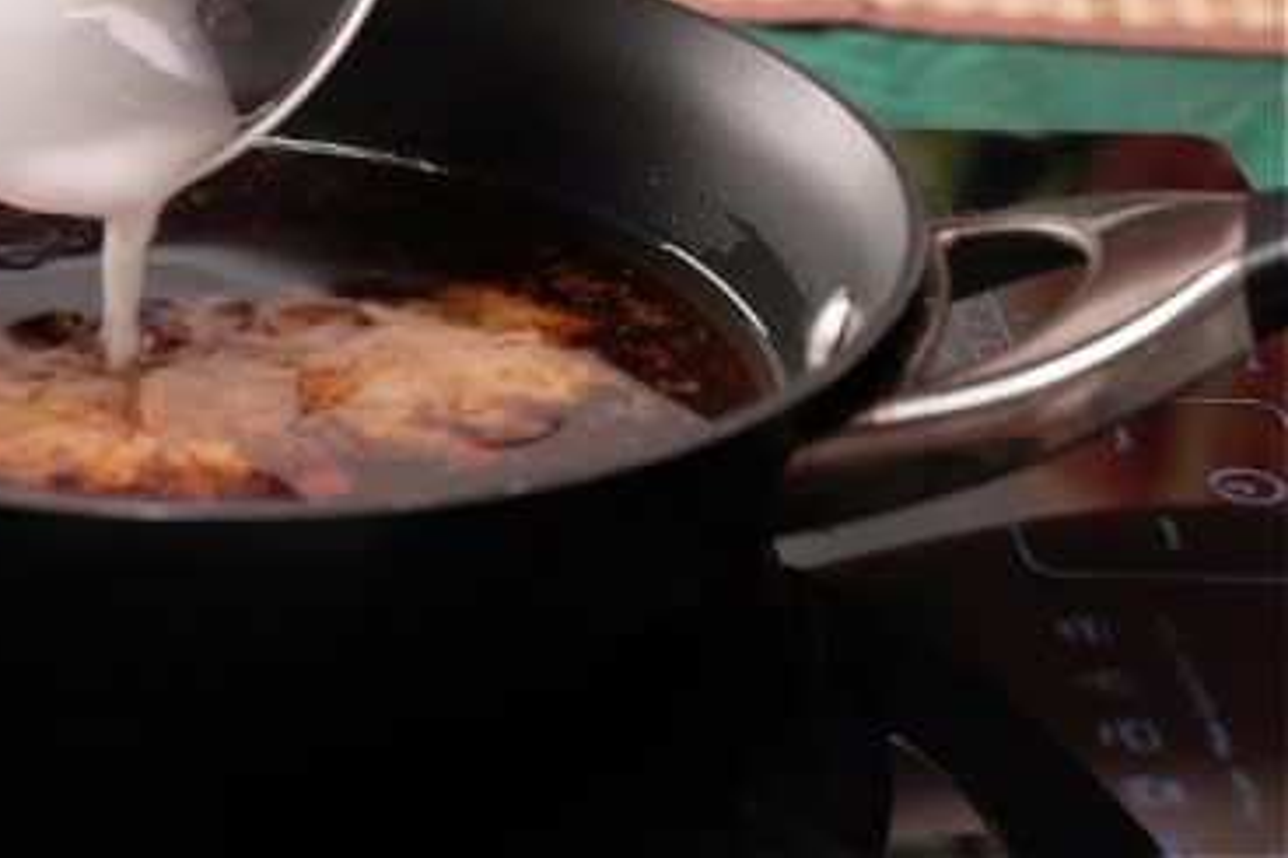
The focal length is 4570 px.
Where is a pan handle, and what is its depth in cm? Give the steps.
Location: (1072, 355)
Opposite edges: (778, 516), (1286, 204)
Span in the image = √((1286 − 778)² + (516 − 204)²) = 596 px
Actual span ≈ 9.7 cm
Depth = focal length × actual span / span in the image = 4570 × 9.7 / 596 = 74.4 cm
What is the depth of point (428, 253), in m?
0.877
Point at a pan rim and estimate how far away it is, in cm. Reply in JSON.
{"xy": [190, 513], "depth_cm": 67.0}
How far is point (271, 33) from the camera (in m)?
0.851
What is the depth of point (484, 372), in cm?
82.4
